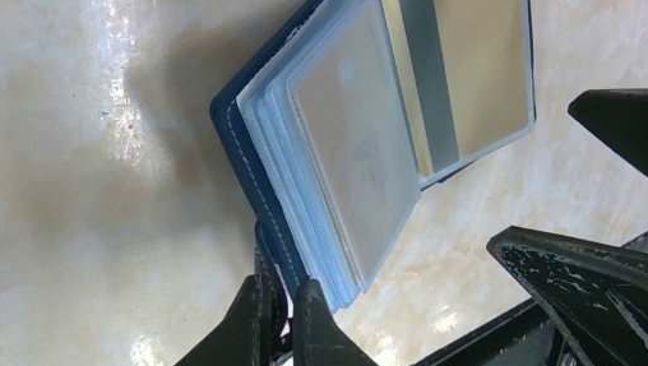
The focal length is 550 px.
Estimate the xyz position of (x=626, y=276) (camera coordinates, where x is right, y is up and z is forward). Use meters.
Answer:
(0.084, -0.026, 0.157)

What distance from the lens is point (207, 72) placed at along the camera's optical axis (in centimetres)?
16.8

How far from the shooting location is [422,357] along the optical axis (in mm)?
319

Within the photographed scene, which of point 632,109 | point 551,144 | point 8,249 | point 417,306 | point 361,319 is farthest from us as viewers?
point 551,144

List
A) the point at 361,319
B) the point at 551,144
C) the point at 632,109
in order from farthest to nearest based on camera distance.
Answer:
the point at 551,144 > the point at 361,319 > the point at 632,109

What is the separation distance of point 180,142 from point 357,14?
6.8 cm

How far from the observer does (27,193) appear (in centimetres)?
14.0

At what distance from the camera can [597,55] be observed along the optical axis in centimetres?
34.5

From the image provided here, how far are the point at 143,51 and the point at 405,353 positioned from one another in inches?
8.66

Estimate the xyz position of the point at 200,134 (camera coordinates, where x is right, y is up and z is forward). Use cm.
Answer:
(-3.9, 1.5, 17.2)

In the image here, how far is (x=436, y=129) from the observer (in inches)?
8.81

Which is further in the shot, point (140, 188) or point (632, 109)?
point (632, 109)

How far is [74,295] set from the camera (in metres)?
0.16

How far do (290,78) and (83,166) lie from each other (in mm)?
62

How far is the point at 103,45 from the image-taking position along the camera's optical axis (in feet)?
0.47

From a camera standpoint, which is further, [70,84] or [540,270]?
[540,270]

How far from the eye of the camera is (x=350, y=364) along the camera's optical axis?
85 millimetres

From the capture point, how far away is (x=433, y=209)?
0.906ft

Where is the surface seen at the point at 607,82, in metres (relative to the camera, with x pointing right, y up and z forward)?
(0.179, 0.063, 0.367)

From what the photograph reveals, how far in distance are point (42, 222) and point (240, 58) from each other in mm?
77

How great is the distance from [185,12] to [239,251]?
0.08 metres

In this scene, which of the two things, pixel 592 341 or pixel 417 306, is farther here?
pixel 417 306
